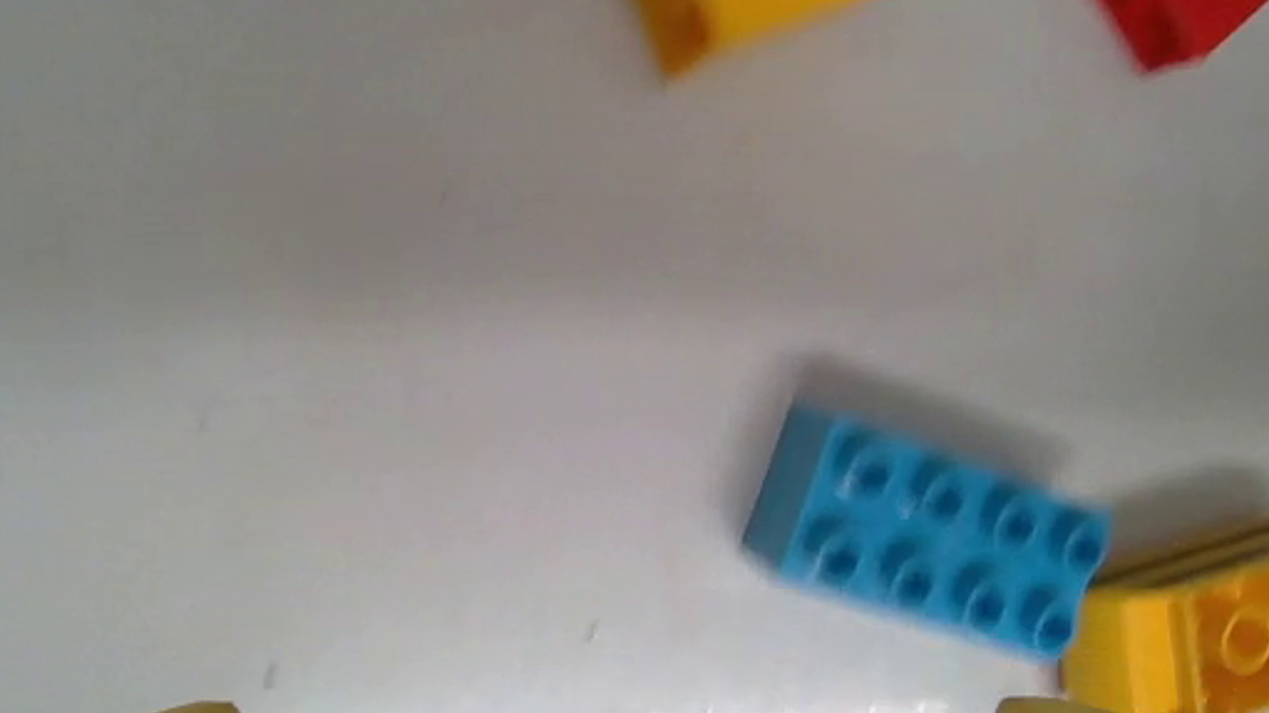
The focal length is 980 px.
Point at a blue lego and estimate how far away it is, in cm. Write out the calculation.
Position in the image: (875, 515)
Opposite edges: (765, 480), (1083, 586)
Size in the image = √((1083 - 765)² + (586 - 480)²) = 335 px
Physical size ≈ 6.6 cm
Depth = focal length × physical size / size in the image = 980 × 6.6 / 335 = 19.3 cm
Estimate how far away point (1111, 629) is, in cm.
19.6
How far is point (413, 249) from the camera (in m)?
0.17
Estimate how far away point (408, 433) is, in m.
0.18
